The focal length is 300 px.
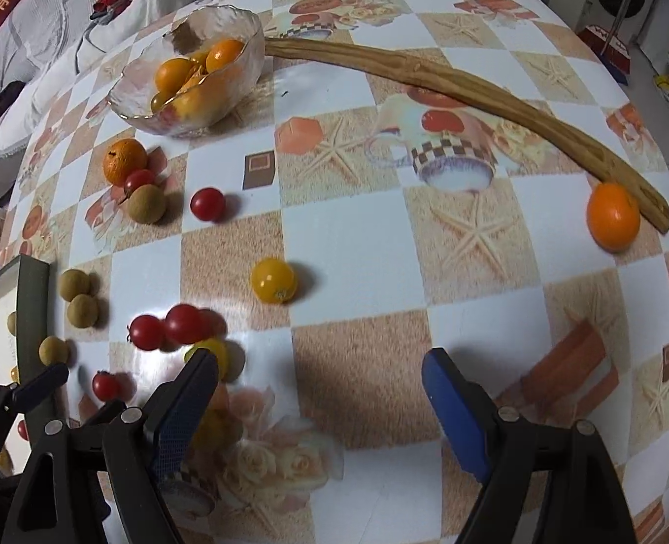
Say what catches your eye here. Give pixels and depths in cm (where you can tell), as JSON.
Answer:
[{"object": "orange", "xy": [612, 216]}, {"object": "yellow tomato", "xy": [274, 278], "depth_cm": 13.3}, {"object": "curved wooden stick", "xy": [468, 92], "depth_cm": 15.3}]

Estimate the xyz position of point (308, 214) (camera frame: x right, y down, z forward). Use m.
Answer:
(-0.014, -0.030, 0.157)

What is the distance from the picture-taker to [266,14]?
0.726 ft

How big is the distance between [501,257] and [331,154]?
10.8 centimetres

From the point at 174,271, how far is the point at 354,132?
0.135m

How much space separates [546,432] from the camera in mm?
64

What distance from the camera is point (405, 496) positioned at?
0.115 metres

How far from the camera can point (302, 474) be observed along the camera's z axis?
125 millimetres

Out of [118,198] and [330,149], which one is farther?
[118,198]

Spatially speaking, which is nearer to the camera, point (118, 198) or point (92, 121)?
point (118, 198)

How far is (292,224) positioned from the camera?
6.20 inches

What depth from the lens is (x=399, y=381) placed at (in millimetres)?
131

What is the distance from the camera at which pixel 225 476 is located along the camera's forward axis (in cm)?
12.9

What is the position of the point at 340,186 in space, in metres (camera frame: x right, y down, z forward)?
(0.003, -0.046, 0.159)

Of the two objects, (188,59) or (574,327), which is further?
(188,59)

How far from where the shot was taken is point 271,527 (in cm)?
11.8

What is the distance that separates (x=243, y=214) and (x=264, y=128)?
0.205 feet

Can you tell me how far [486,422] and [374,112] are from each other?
172 mm
